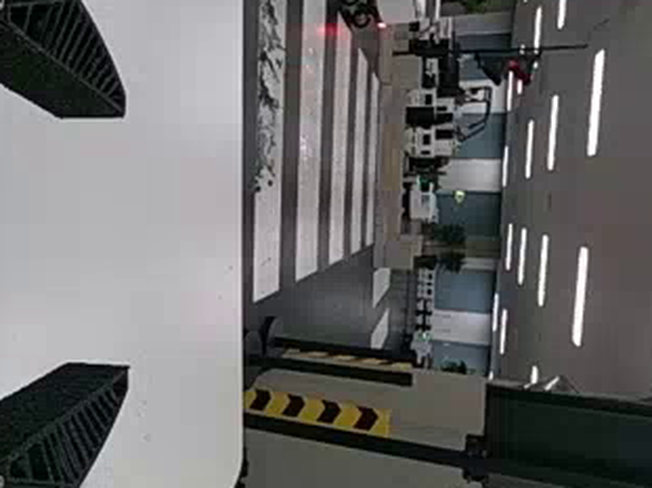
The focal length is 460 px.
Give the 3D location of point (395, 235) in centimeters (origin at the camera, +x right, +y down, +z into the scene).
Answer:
(108.8, -13.6, 736.4)

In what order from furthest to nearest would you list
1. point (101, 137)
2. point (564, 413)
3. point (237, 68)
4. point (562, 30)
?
point (562, 30) → point (564, 413) → point (237, 68) → point (101, 137)

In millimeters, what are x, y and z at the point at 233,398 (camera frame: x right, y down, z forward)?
(-130, 218, 633)

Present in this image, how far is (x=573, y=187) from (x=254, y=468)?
19.294 feet

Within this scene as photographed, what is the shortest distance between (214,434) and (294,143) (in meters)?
2.636

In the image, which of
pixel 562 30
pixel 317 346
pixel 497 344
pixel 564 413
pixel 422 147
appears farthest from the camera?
pixel 497 344

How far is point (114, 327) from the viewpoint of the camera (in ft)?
1.277

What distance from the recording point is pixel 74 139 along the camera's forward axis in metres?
0.334

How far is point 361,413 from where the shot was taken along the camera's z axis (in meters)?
2.286

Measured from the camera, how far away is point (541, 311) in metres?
7.903

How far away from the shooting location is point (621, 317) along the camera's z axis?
457.4cm

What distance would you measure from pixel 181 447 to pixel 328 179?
3.531 m

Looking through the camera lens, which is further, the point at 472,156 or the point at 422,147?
the point at 472,156

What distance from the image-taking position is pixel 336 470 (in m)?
2.318

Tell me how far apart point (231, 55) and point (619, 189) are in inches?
206.94

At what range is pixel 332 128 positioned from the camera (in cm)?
400.2

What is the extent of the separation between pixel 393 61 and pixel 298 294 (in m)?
4.312

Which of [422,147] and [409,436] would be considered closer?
[409,436]

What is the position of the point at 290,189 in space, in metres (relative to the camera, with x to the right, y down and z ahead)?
(-0.243, -0.366, 3.039)

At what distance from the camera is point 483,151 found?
11816 millimetres

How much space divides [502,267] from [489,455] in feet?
35.820

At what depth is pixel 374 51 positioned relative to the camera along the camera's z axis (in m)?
5.798

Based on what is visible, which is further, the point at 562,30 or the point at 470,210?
the point at 470,210
